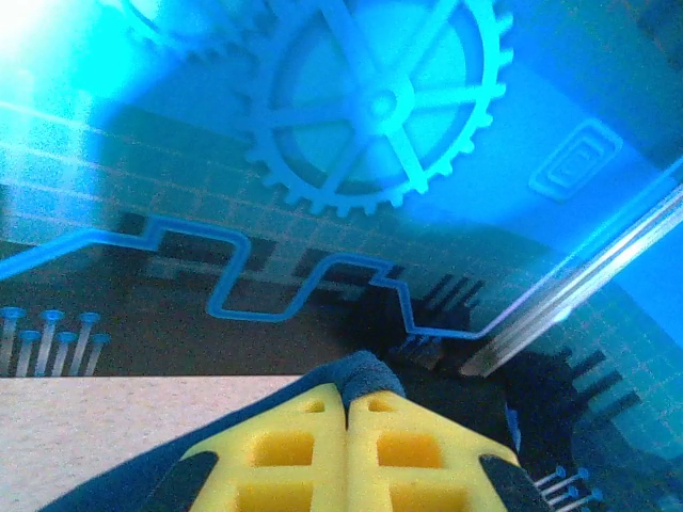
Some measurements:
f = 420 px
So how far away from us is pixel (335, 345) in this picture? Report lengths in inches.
The depth is 28.3 in.

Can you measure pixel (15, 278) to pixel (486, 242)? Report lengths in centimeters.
That's roughly 60.3 cm.

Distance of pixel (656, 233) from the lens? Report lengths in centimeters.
71.5 cm from the camera.

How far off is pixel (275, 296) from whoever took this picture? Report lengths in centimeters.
Looks like 57.2 cm.

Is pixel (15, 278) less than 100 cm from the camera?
yes

